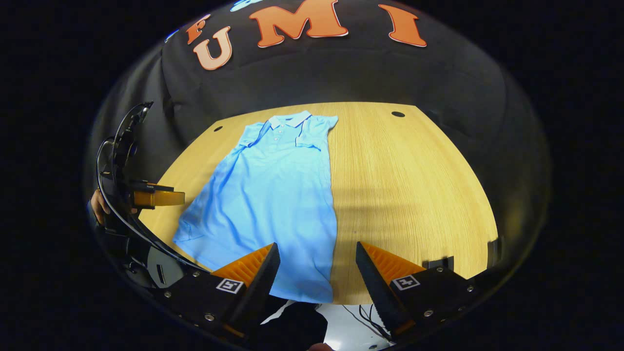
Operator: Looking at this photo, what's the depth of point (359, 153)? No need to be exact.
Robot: 14 inches, roughly.
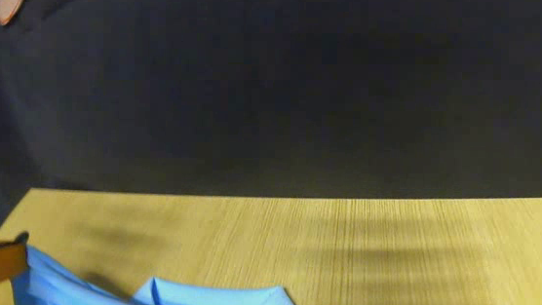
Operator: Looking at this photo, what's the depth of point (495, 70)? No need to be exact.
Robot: 7 inches, roughly.
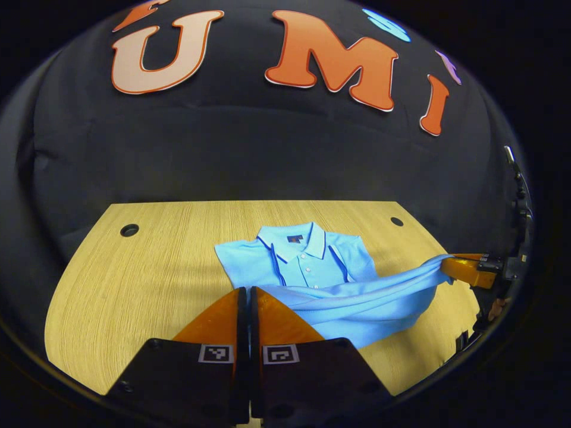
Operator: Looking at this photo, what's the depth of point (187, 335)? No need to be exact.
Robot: 3 inches, roughly.
